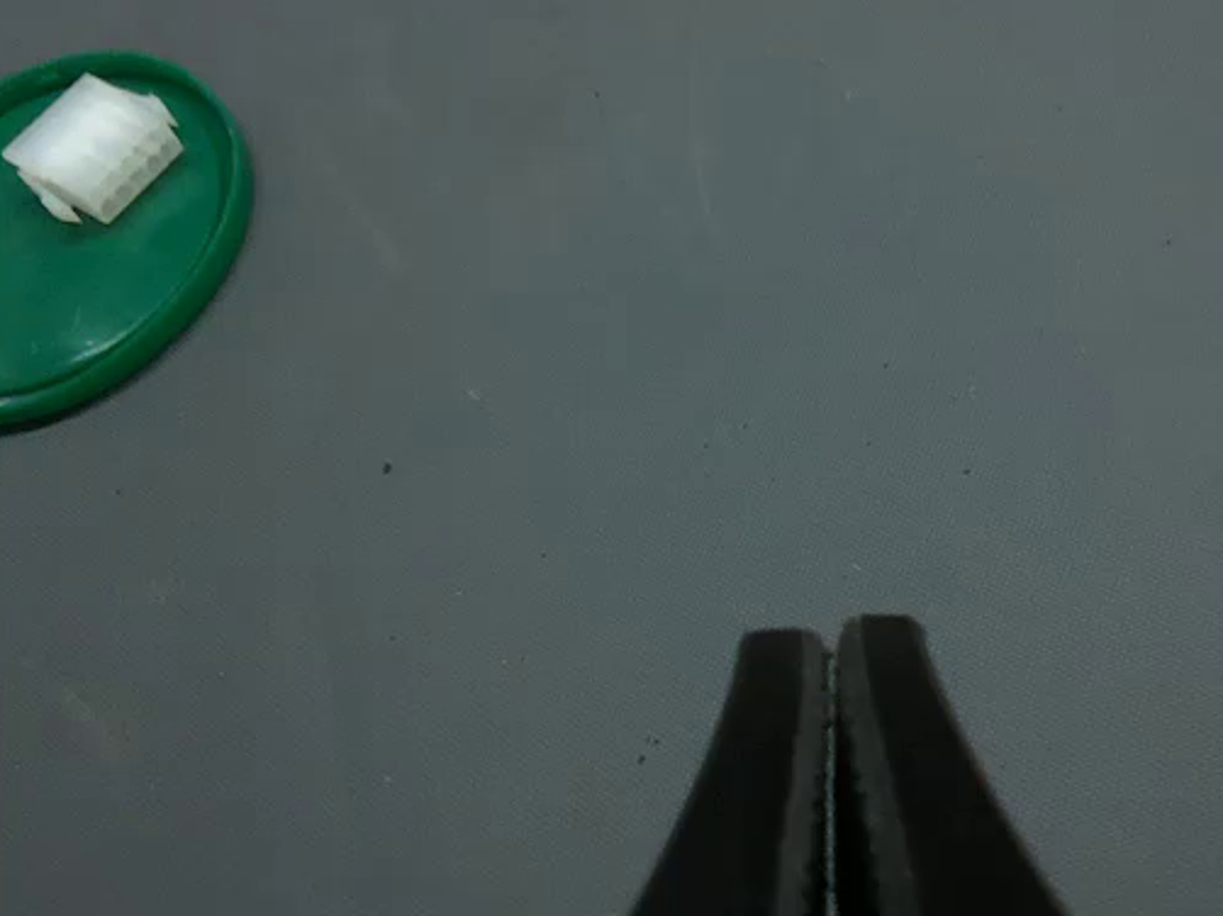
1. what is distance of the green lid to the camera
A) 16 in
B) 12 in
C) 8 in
B) 12 in
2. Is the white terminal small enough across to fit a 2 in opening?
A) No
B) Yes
B) Yes
